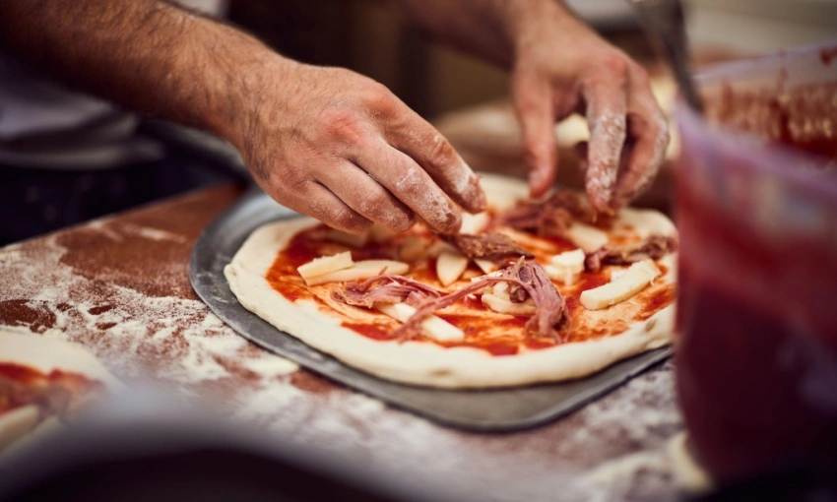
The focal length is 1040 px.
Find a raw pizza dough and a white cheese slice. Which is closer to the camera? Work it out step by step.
Raw pizza dough: pixel (437, 355), depth ≈ 65.2 cm
White cheese slice: pixel (359, 272), depth ≈ 75.9 cm
Comparison: 65.2 < 75.9
Closer: raw pizza dough
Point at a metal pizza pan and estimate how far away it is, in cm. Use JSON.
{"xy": [394, 394], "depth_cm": 63.6}
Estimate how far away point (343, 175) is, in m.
0.721
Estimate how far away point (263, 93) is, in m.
0.749
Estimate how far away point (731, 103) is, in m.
0.640
